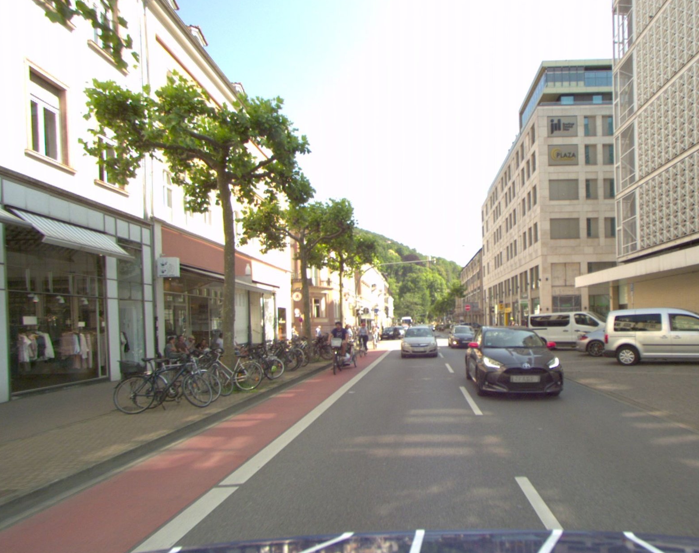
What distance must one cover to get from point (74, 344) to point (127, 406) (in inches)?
155

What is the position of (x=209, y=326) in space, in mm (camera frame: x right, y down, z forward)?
(-6923, 2723, 22397)

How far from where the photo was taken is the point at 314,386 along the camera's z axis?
11879mm

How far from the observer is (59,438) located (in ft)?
24.0

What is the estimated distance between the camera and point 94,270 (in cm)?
1384

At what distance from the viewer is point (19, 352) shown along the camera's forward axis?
444 inches

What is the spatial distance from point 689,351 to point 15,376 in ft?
57.6

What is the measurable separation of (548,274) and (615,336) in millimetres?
33584

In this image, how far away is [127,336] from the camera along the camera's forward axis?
15.0 m

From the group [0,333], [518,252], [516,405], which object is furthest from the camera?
[518,252]

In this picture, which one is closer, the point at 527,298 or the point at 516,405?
the point at 516,405

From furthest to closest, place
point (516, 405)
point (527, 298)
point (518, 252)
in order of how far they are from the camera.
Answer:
point (518, 252) > point (527, 298) > point (516, 405)

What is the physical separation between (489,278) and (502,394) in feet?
233

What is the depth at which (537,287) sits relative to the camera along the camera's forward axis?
44196 millimetres

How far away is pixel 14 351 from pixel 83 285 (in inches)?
198

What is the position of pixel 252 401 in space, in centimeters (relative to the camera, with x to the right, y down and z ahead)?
(-207, 283, 938)

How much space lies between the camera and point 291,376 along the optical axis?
13.5 meters

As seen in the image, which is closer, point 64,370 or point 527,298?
point 64,370

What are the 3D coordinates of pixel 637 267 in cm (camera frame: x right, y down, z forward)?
(1527, -58, 1936)

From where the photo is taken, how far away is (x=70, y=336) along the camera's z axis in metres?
12.9

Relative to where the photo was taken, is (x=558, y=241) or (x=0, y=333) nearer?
(x=0, y=333)

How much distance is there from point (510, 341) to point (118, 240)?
1243cm

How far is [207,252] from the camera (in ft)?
66.7
